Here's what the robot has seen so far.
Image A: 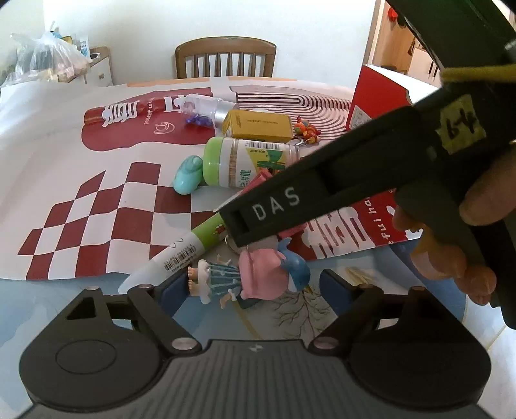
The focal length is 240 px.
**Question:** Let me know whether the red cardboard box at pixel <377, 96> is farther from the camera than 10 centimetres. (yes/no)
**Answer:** Yes.

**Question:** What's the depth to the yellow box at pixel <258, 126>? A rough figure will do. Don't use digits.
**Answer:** Twenty-four centimetres.

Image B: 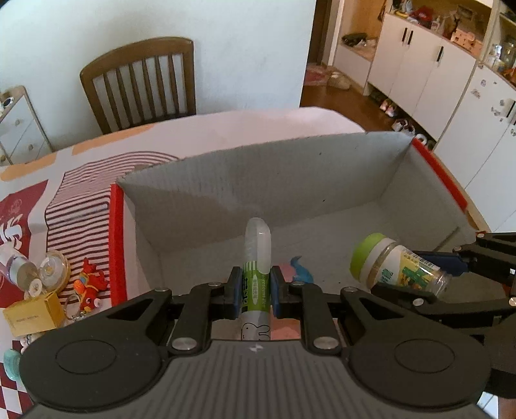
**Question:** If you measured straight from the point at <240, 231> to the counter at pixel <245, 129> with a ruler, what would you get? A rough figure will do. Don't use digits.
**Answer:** Nineteen centimetres.

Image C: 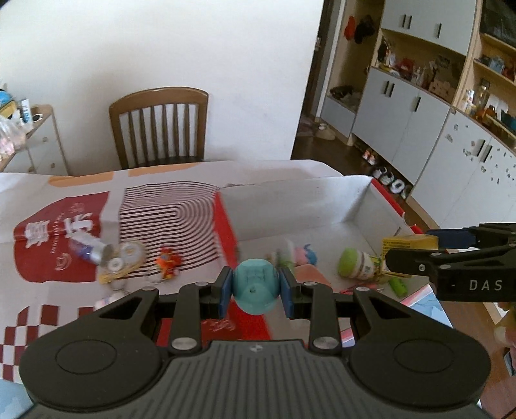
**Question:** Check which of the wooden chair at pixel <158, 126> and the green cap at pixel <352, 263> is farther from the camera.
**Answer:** The wooden chair.

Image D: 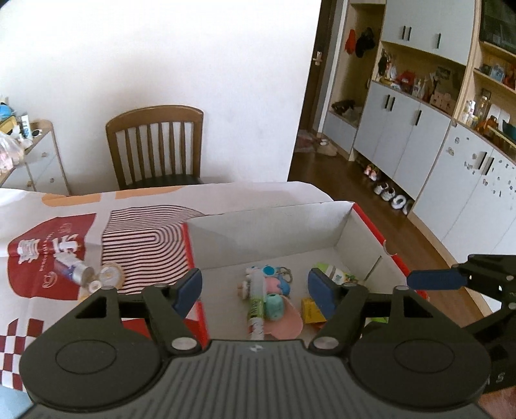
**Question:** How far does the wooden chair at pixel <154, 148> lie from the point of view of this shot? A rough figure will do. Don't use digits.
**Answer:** One hundred seven centimetres.

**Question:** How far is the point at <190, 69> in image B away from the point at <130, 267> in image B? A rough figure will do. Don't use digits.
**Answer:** Ninety-two centimetres.

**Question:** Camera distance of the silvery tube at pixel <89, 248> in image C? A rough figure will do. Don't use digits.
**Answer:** Twenty-nine centimetres.

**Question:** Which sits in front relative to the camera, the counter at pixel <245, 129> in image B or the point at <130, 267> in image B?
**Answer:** The point at <130, 267> in image B.

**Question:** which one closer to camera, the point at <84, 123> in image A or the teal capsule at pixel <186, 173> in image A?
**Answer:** The teal capsule at pixel <186, 173> in image A.

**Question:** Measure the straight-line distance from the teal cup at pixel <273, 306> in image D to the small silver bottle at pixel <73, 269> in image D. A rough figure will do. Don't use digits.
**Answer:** Thirty-one centimetres.

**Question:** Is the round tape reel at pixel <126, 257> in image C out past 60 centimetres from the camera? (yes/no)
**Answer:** No.

